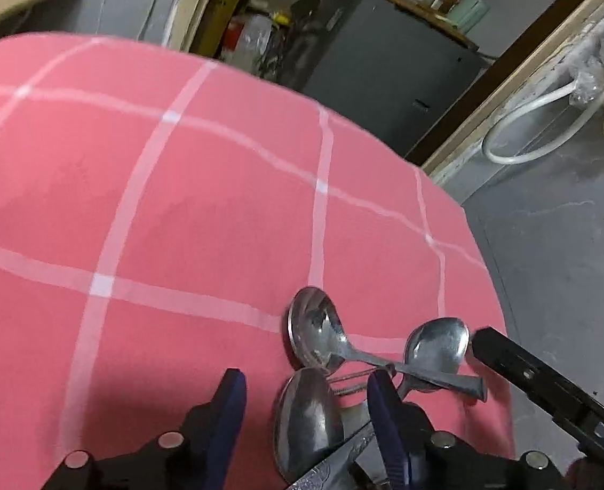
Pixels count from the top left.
**Estimate the distance between the camera and the spot at pixel [190, 306]. Answer in centimeters.**
The camera is 13.3cm from the spot at pixel [190, 306].

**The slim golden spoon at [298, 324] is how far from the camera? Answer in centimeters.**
I can't answer that: there isn't a slim golden spoon in the photo.

**Tell me how far into the scene the round ladle-like spoon at [316, 326] sits, measured from the camera. Answer in centimeters.**
The round ladle-like spoon at [316, 326] sits about 14.8cm away.

**Is the spot at pixel [431, 310] farther from the camera than the smaller spoon at [438, 347], or is it the other way around?**
I think the spot at pixel [431, 310].

**i need the depth for the pink checked tablecloth at [100, 201]
Answer in centimeters.**
Somewhere near 13.5cm.

**Say whether the spot at pixel [391, 61] sits closer to the lens than the large spoon at [308, 417] does. Reply YES or NO.**
NO

**Quick check: how far is the spot at pixel [53, 343] from the spot at pixel [222, 428]? Answer in centimeters.**
7.7cm or so.

